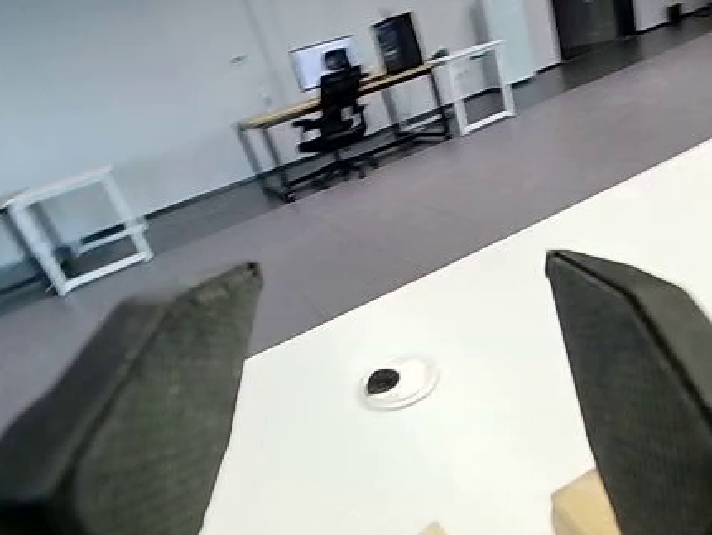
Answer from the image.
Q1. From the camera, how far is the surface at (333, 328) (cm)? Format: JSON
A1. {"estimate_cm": 47}

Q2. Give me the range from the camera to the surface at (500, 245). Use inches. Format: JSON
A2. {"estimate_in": 20}

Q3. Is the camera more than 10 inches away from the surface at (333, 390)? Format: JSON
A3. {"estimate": true}

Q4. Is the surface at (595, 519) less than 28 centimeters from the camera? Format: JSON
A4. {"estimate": true}

